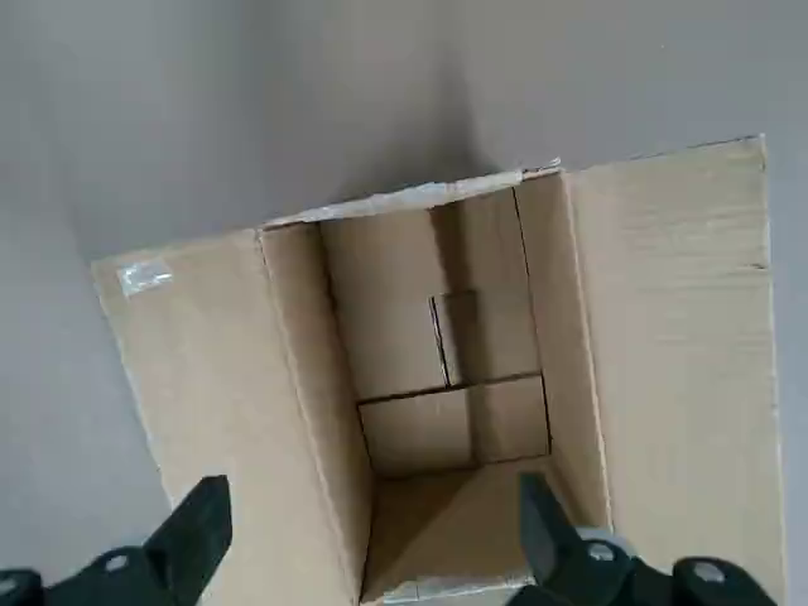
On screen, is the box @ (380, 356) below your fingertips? no
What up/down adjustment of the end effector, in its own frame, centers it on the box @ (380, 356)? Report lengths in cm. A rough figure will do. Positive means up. -6
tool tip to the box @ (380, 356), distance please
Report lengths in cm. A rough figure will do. 43
